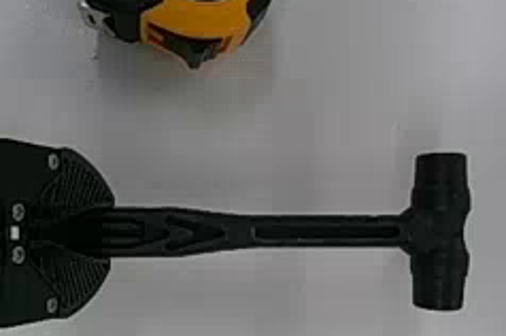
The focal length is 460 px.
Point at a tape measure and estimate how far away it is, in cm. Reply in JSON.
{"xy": [194, 15], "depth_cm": 20.0}
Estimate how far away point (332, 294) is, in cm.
26.6
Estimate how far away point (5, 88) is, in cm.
22.0
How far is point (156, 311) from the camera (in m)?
0.241
